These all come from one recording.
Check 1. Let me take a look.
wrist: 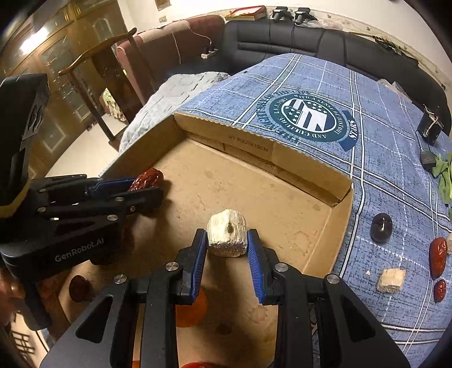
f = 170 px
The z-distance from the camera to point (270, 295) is 6 cm.
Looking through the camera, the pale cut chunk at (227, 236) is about 10 cm away.
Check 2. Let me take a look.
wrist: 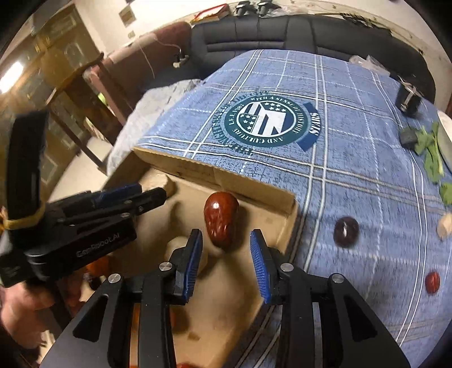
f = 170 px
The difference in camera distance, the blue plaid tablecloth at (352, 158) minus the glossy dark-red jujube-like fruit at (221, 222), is 2 cm.
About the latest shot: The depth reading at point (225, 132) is 22 cm.
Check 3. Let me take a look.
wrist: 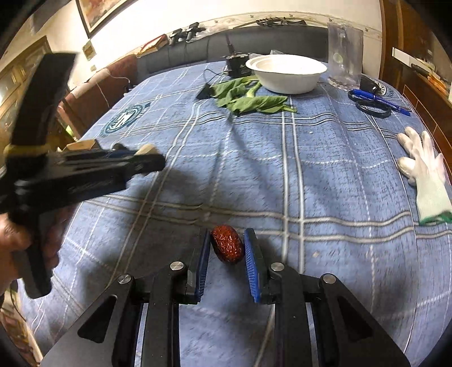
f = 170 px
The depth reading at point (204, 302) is 11 cm.
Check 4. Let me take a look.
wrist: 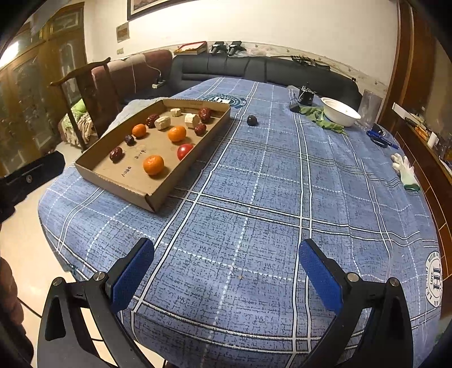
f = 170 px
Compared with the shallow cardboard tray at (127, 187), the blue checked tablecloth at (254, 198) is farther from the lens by 5 cm.
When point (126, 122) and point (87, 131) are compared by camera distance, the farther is point (87, 131).
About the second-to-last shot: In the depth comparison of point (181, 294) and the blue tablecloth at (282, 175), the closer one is point (181, 294).
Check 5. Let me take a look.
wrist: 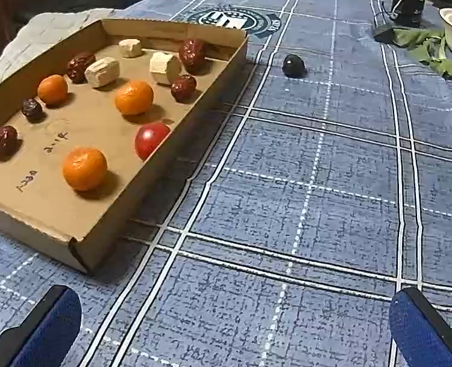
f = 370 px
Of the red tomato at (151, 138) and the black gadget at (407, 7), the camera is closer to the red tomato.
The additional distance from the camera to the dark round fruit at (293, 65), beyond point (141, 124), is 6 cm.
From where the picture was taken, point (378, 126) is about 32 cm away.
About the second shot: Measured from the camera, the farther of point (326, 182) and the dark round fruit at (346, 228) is point (326, 182).
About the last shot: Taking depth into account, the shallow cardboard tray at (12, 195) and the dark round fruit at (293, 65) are 30 cm apart.
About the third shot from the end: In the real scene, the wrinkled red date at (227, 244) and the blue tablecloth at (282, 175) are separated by 9 cm, point to point.
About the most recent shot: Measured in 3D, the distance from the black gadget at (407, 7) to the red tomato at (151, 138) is 49 cm.
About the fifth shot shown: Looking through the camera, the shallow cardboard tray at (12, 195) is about 25 cm away.
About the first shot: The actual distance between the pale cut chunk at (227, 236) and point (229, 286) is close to 4 cm.
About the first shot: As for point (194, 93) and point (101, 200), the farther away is point (194, 93).
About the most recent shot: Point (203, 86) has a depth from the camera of 36 cm.
